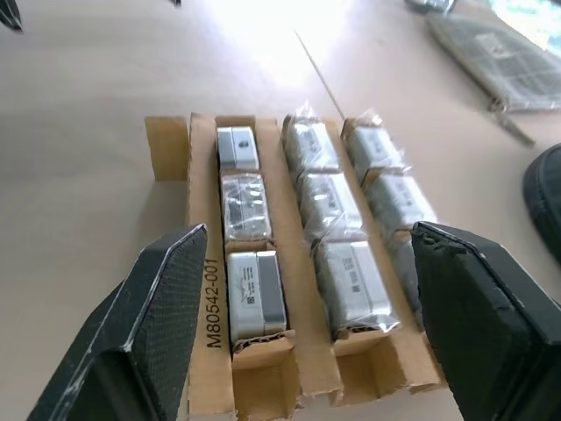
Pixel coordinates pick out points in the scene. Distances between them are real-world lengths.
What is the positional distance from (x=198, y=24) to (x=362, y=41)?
0.200 meters

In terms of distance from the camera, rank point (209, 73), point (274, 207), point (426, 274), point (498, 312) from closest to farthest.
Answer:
point (498, 312) → point (426, 274) → point (274, 207) → point (209, 73)

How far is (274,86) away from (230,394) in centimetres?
28.4

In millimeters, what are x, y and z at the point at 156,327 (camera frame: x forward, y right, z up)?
(65, -23, -22)

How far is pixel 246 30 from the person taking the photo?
40.9cm

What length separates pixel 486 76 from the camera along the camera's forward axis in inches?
14.66

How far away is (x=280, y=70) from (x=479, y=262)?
1.087ft

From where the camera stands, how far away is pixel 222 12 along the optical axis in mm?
430

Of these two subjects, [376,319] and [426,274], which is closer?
[426,274]

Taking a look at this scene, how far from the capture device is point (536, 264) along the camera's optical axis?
239mm

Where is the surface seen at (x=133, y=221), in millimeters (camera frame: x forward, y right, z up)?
(220, -91, -7)

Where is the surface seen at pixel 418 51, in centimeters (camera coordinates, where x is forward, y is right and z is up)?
(43.2, 17.6, 19.9)

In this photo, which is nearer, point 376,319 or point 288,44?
point 376,319

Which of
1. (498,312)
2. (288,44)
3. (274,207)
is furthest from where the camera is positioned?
(288,44)

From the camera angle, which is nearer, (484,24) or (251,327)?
(251,327)

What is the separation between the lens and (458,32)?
426mm

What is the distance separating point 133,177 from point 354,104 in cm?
21.4

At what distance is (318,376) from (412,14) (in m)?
0.540

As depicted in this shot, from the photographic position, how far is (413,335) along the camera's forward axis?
15.6cm

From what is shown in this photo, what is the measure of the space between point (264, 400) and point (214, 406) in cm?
4.0

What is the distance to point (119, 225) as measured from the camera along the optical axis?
217 mm

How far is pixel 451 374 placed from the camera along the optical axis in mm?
78

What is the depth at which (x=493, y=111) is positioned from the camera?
35.9cm
